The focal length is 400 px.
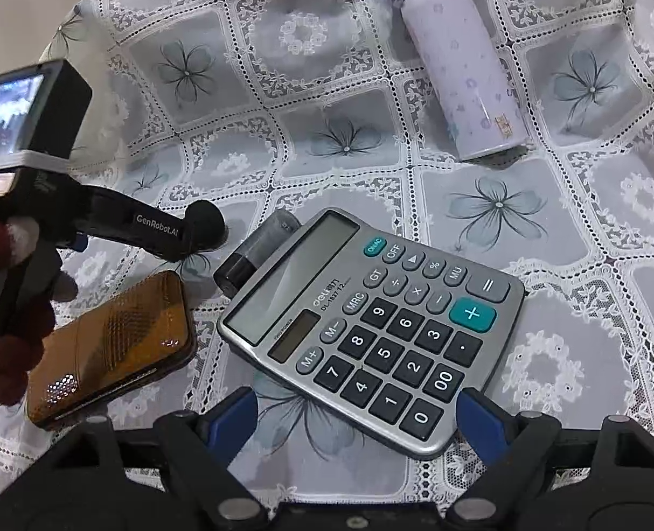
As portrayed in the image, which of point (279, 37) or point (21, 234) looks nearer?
point (21, 234)

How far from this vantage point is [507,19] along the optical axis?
0.27 meters

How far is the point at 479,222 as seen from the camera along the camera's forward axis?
25.8 cm

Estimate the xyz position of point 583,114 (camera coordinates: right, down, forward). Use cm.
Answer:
(21.6, -13.6, 28.1)

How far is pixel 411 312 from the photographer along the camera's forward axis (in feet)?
0.68

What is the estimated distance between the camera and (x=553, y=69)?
283 mm

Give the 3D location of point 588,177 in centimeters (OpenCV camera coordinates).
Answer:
(19.2, -6.9, 25.1)

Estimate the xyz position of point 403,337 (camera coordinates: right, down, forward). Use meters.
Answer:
(0.038, 0.036, 0.199)

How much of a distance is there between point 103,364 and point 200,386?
75 millimetres

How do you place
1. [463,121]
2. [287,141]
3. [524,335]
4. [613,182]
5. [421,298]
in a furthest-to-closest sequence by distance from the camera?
[287,141] > [463,121] > [613,182] > [421,298] > [524,335]

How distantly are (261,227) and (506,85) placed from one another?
8.65 inches

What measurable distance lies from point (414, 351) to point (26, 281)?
0.20 meters

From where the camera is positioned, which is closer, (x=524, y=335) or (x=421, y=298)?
(x=524, y=335)

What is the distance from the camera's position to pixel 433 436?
161mm

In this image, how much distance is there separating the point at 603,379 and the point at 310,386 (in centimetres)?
14.4

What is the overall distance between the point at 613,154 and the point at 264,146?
0.33 meters

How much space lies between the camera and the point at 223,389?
217 millimetres

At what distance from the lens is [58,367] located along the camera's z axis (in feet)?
0.79

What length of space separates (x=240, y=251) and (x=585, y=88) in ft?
1.03

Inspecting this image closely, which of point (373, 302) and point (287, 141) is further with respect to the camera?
point (287, 141)

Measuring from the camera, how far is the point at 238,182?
37.4 cm

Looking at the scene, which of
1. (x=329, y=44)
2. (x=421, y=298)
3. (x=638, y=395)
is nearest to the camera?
(x=638, y=395)

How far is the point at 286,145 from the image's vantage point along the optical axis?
15.78 inches
